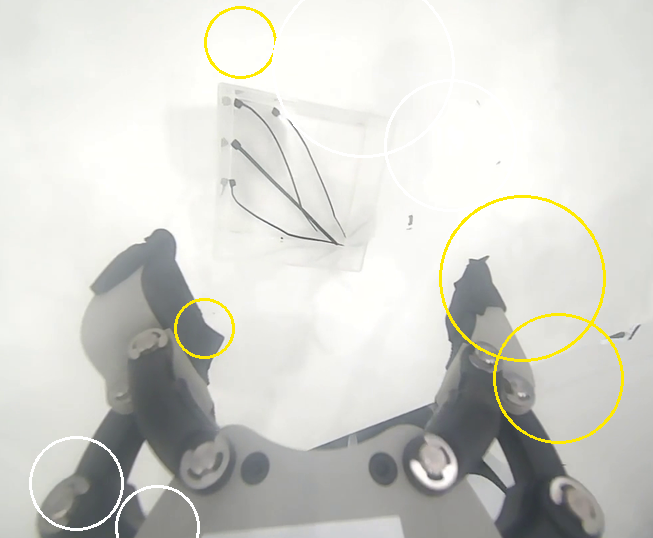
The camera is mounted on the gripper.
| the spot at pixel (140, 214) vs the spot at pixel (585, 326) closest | the spot at pixel (140, 214) |
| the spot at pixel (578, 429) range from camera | 163.9 centimetres |
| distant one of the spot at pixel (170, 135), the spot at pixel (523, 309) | the spot at pixel (523, 309) |
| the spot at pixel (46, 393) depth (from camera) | 24.2 centimetres |
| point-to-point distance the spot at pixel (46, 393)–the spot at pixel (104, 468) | 24.4 centimetres |
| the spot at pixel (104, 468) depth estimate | 7.5 centimetres |
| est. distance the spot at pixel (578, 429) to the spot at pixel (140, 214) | 223.8 centimetres |
